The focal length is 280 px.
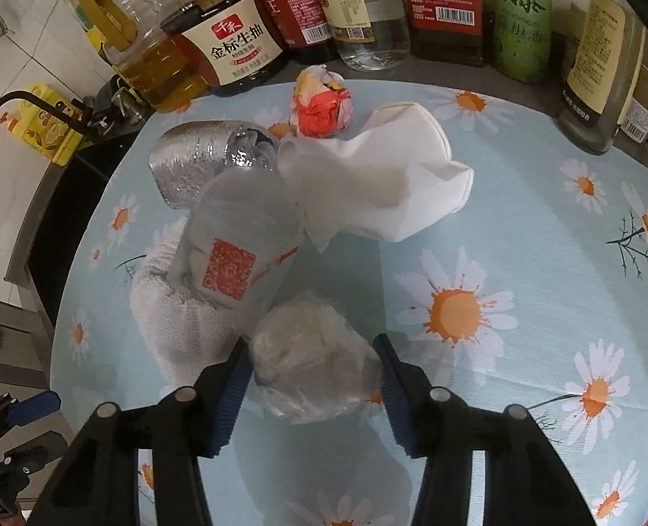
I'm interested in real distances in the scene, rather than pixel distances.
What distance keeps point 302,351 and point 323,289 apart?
0.062 metres

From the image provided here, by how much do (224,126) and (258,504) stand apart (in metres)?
0.218

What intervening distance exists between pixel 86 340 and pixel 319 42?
366 millimetres

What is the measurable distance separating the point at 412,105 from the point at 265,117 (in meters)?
0.134

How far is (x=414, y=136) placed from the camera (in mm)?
117

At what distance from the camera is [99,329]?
0.633 ft

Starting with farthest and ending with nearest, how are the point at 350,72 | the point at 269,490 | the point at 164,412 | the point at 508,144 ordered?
1. the point at 350,72
2. the point at 508,144
3. the point at 269,490
4. the point at 164,412

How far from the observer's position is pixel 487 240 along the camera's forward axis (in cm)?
12.8

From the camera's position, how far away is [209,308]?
0.111m

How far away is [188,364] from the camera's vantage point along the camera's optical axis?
110 millimetres

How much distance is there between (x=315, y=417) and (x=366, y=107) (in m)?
0.197

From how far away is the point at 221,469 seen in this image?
125 mm

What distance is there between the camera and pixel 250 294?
0.108 meters

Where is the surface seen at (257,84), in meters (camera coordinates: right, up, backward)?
(-0.064, 0.180, -0.232)

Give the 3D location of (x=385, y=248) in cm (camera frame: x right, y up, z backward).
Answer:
(3.2, 0.8, -14.3)

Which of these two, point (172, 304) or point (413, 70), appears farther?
point (413, 70)

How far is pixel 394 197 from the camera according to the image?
10.3 cm

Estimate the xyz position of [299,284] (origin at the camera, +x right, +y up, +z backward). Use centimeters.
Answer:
(-1.3, -1.1, -15.0)

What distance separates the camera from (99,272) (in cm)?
21.8

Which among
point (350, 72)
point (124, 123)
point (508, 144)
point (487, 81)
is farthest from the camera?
point (124, 123)

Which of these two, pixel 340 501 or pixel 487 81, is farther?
pixel 487 81

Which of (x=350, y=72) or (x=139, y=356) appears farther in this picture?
(x=350, y=72)

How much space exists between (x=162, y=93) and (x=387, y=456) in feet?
1.335
